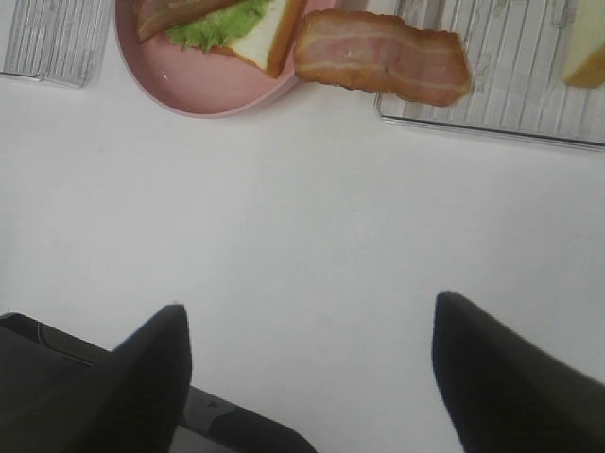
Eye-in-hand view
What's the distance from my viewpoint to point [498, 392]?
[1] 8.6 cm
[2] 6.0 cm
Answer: 1
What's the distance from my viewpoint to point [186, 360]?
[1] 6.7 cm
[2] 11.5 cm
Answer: 2
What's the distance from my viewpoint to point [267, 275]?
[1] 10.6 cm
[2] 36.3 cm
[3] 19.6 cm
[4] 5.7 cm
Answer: 2
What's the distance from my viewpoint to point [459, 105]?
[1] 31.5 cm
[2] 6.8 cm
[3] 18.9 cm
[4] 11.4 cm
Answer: 1
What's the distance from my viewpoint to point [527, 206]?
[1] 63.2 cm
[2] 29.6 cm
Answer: 2
